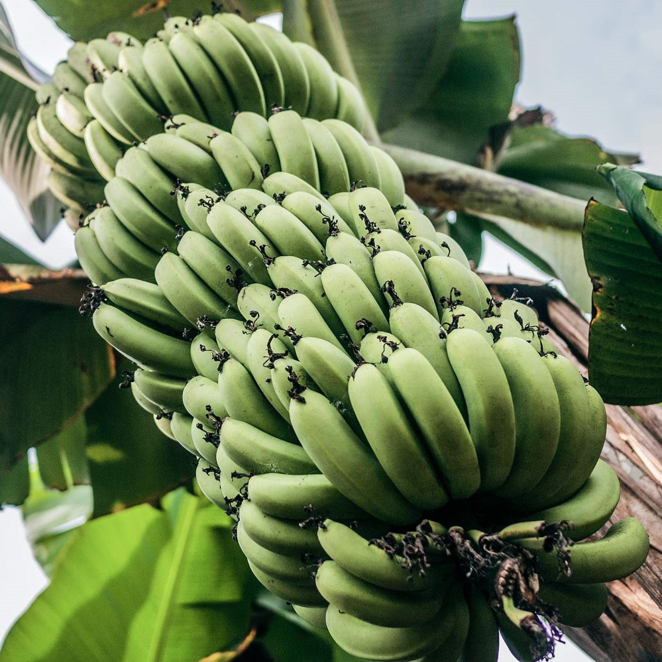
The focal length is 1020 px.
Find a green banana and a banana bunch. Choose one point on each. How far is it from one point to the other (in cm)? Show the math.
Green banana: at (484, 405), depth ≈ 80.4 cm
Banana bunch: at (179, 87), depth ≈ 107.8 cm
Difference across the image ≈ 42.3 cm
Depth difference = 107.8 − 80.4 = 27.4 cm
Total distance = √(difference across the image² + depth difference²) = √(42.3² + 27.4²) = 50.4 cm
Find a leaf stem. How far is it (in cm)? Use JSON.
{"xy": [482, 192], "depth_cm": 131.7}
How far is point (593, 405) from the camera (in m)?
0.85
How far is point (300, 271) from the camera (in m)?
0.90
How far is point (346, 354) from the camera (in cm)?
84.6
